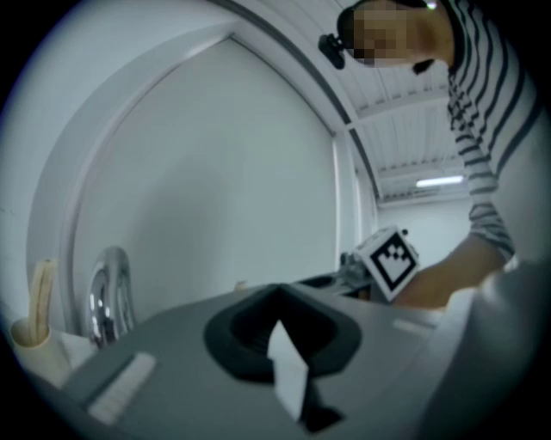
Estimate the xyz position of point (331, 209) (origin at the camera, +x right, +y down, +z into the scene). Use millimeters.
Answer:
(490, -97, 1088)

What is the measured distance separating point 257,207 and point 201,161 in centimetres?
27.5

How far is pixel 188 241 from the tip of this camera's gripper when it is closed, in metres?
0.349

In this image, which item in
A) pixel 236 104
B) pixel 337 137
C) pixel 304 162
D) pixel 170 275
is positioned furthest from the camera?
pixel 337 137

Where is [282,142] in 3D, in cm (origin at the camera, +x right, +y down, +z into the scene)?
(4.5, -46.4, 70.1)

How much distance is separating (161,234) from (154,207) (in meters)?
0.076

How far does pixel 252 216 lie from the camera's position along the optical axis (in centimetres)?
51.3

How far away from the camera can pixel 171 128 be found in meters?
0.305

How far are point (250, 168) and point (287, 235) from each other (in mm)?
372

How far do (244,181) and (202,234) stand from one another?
0.258m

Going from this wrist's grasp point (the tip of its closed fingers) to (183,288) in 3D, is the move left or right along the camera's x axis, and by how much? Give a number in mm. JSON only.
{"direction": "left", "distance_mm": 276}

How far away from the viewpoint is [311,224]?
827 millimetres

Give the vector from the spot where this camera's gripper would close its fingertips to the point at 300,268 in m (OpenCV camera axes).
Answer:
(0.132, 0.222, 0.595)

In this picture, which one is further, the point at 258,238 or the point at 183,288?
the point at 258,238

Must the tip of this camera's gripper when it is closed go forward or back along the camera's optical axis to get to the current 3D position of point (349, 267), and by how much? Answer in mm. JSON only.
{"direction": "forward", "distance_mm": 51}

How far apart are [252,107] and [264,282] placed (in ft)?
2.852

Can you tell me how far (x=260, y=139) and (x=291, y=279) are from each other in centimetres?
73.4

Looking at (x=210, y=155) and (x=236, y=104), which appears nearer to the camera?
(x=210, y=155)

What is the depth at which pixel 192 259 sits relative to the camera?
34.1 centimetres

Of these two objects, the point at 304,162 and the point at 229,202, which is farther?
the point at 304,162

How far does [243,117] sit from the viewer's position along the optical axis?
1.684 ft

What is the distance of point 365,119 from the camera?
1203 mm

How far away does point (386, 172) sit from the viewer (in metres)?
2.252

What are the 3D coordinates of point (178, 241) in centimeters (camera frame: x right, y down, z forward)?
(-27.6, 6.0, 32.0)

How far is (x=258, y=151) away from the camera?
0.564 m

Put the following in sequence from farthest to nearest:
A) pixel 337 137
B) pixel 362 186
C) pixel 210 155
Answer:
pixel 362 186 → pixel 337 137 → pixel 210 155

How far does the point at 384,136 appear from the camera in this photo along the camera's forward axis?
150.8 centimetres
